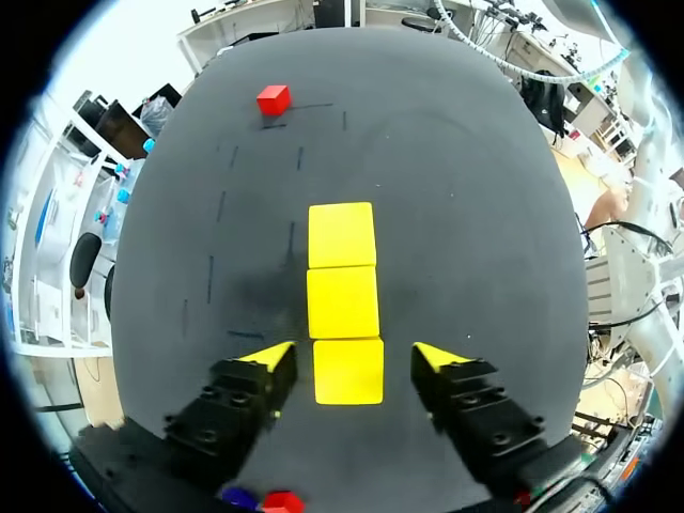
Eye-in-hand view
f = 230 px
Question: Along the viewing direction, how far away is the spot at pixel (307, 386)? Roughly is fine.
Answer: 17 cm

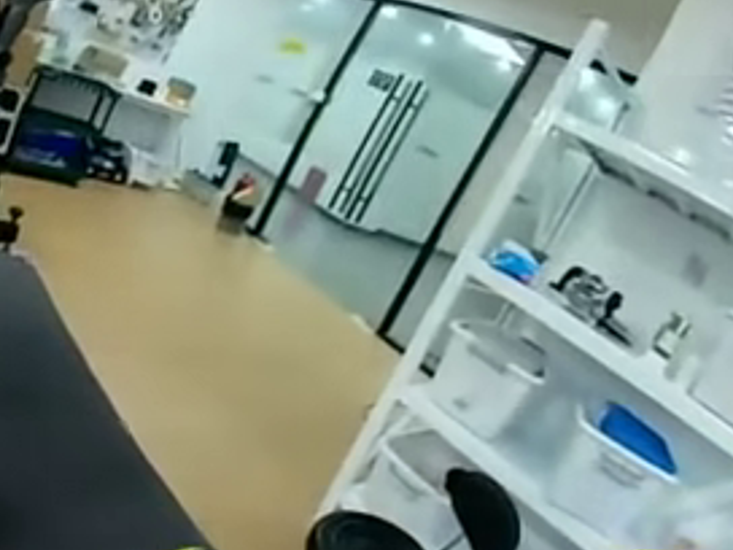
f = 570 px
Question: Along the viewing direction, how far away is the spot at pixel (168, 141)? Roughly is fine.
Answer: 452 cm

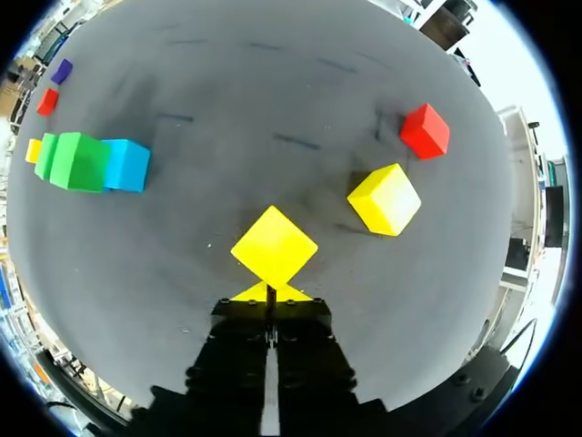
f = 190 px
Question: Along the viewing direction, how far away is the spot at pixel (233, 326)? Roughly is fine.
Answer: 7 cm

